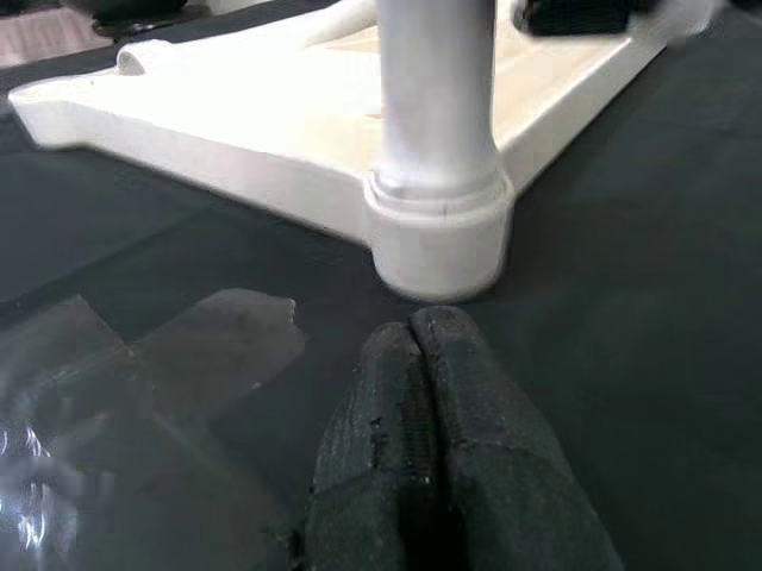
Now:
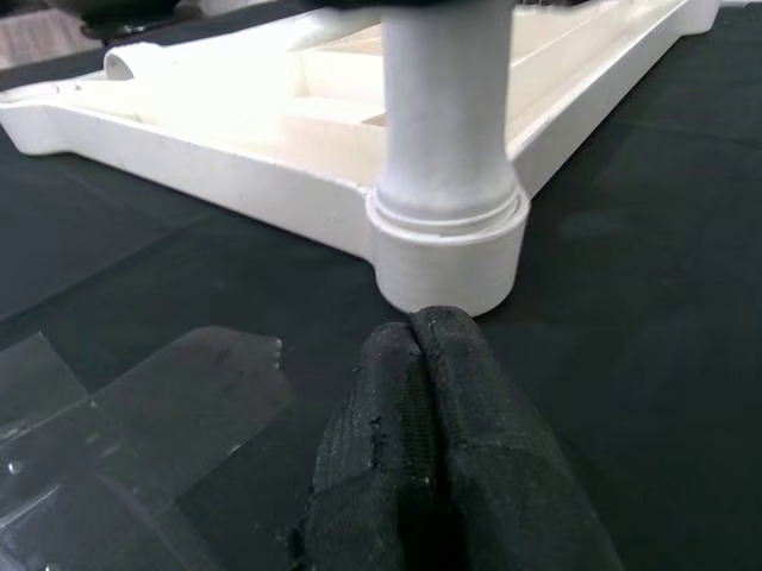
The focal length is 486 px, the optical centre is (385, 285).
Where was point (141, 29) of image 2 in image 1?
[150, 27]
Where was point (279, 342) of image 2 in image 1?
[293, 302]
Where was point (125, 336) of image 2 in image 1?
[155, 297]
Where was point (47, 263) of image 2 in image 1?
[79, 237]
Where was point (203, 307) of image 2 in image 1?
[224, 274]
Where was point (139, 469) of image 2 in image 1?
[175, 402]
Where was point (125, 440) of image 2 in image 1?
[161, 380]
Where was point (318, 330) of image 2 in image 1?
[328, 291]
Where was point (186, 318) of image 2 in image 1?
[209, 282]
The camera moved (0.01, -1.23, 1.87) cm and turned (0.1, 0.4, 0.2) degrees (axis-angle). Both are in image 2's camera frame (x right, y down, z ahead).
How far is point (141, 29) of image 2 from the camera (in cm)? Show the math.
Same point in image 1: (150, 27)
Lens distortion: small
Without the rotation = (150, 27) rotated by (-0.1, -0.4, -0.2) degrees = (145, 28)
Shift in x = 145 − 141 = 4 px, too small to triangulate
Depth ≈ 89.0 cm
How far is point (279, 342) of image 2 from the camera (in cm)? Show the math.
Same point in image 1: (293, 302)
Lens distortion: small
Without the rotation = (293, 302) rotated by (-0.1, -0.4, -0.2) degrees = (290, 303)
Shift in y = 303 − 342 = -39 px
Pixels from centre = 303 − 285 = 18 px
Depth = (focal length × move down − pixels from centre × move ahead) / shift = (486 × (-1.23) − 18 × 1.87) / (-39) = (-597.78 − 33.66) / (-39) = -631.44 / (-39) = 16.2 cm
